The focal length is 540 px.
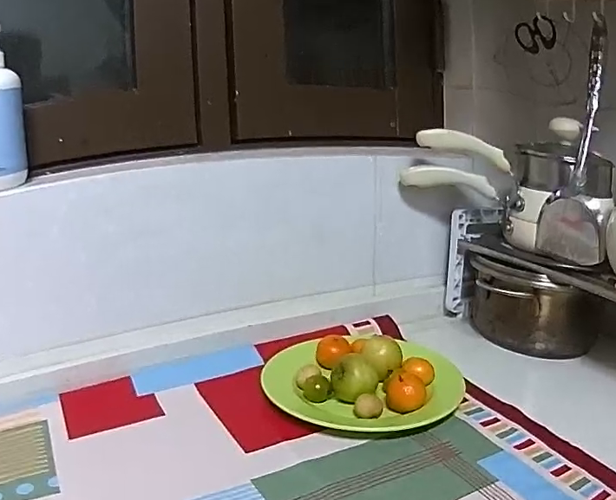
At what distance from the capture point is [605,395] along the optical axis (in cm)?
56.0

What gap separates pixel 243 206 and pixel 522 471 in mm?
421

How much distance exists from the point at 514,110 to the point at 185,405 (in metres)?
0.65

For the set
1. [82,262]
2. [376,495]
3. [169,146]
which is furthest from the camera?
[169,146]

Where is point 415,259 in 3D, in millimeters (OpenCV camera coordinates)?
(158, 10, 782)

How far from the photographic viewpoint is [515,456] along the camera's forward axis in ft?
1.45

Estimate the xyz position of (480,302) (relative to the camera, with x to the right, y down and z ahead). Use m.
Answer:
(0.241, 0.065, 0.720)

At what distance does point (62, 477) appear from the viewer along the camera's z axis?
1.329ft

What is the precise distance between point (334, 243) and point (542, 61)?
1.402ft

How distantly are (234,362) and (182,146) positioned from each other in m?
0.28

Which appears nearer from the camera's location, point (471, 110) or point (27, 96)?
point (27, 96)

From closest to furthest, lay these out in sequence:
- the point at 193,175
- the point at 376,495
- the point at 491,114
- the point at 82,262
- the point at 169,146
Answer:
1. the point at 376,495
2. the point at 82,262
3. the point at 193,175
4. the point at 169,146
5. the point at 491,114

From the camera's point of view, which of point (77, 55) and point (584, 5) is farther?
point (584, 5)

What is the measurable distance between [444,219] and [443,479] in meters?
0.46

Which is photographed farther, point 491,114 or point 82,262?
point 491,114

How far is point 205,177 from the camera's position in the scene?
603mm

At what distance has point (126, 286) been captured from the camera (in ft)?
1.90

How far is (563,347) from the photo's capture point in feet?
2.14

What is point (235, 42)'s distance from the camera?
0.66 m

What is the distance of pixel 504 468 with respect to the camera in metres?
0.42

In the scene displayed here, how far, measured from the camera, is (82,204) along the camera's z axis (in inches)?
21.19

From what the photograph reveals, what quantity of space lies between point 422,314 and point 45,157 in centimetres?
56.2

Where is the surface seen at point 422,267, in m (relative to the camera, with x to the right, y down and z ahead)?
(0.172, 0.022, 0.795)
